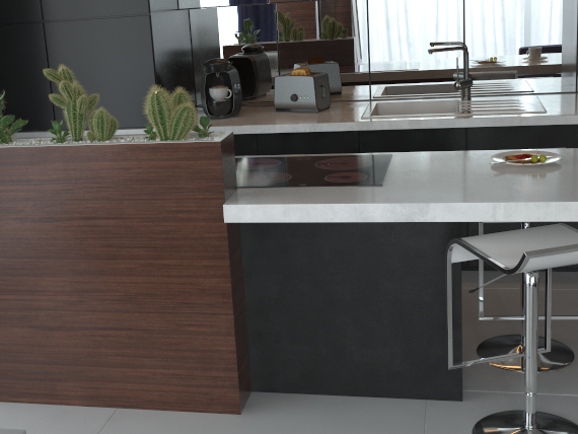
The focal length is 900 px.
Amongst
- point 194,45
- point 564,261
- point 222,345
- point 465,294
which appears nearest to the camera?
point 564,261

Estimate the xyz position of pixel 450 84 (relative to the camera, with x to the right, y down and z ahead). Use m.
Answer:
(0.86, -0.71, 4.85)

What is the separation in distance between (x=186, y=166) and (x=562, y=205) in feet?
3.80

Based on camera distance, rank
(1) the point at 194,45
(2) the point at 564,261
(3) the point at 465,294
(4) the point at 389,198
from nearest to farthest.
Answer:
(2) the point at 564,261 → (4) the point at 389,198 → (3) the point at 465,294 → (1) the point at 194,45

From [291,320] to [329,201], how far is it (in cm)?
54

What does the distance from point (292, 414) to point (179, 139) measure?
102 cm

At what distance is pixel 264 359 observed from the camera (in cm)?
324

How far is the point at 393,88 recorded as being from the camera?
16.1 ft

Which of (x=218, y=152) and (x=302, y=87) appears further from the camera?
(x=302, y=87)

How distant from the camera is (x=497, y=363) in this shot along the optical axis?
134 inches

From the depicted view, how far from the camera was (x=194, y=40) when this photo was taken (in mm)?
5018

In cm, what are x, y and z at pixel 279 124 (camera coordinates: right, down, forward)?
(-5, -45, 436)

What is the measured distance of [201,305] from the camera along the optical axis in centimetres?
303

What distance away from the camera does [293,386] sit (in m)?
3.24

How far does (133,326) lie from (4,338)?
508 millimetres

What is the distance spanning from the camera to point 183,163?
2.90m

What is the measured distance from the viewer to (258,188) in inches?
121

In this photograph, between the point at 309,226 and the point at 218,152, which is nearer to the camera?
the point at 218,152

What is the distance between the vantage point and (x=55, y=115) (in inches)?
180

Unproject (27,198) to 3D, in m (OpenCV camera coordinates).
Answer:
(-0.90, -0.06, 3.03)

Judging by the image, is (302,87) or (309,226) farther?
(302,87)

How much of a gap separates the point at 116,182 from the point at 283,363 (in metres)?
0.89

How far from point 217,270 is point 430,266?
710 millimetres
